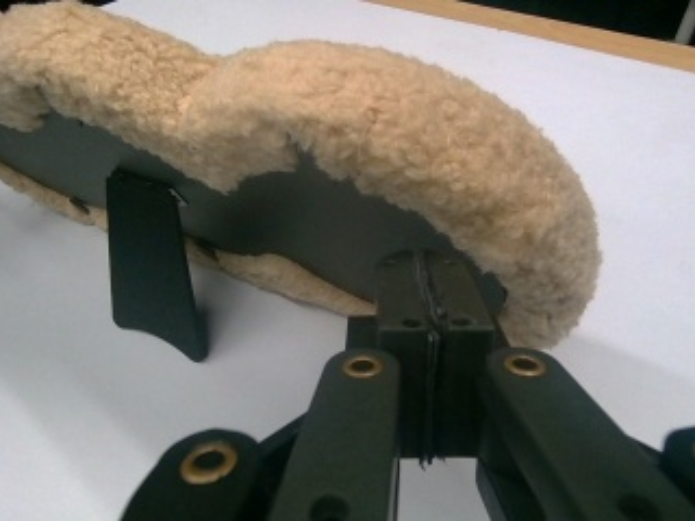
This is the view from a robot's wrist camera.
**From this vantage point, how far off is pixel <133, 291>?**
About 20.4 centimeters.

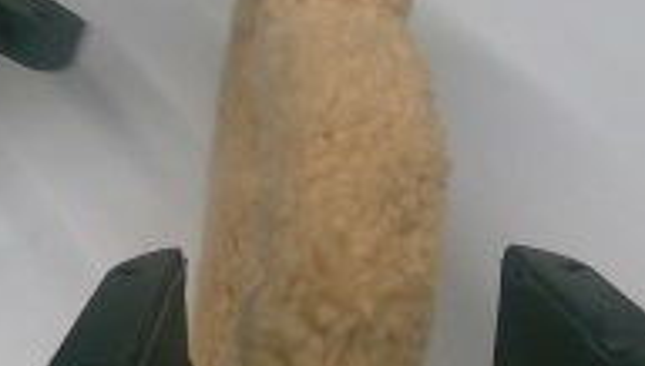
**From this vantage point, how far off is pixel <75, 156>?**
About 26.6 centimeters.

